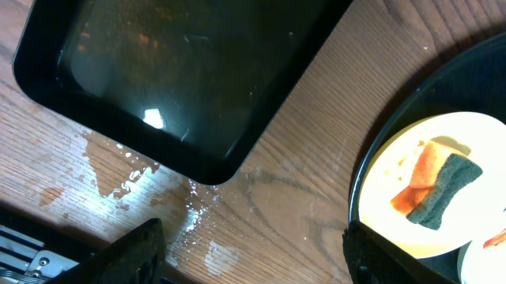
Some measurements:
- the yellow plate at (471, 131) offset from gripper (L/R) (inches): right: 9.0
- the yellow plate at (471, 131) along-axis offset from the gripper tips (inches): 6.9
